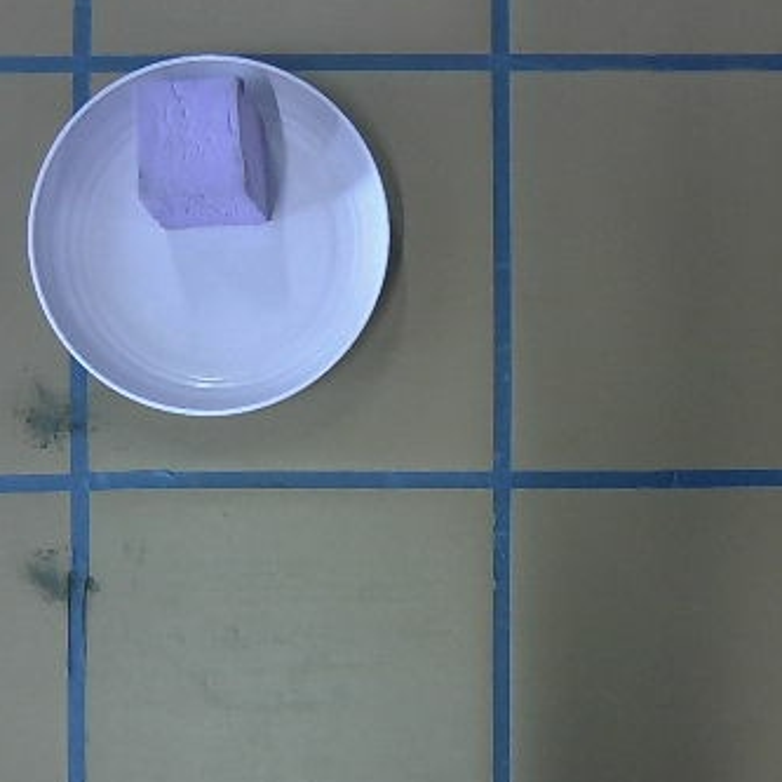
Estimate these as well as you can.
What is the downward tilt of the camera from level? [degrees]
85°
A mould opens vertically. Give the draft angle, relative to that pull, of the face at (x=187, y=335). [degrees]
88°
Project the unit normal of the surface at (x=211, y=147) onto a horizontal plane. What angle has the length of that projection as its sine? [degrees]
1°
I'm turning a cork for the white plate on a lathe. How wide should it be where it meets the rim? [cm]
18.7cm
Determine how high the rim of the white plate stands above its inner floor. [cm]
2.0cm
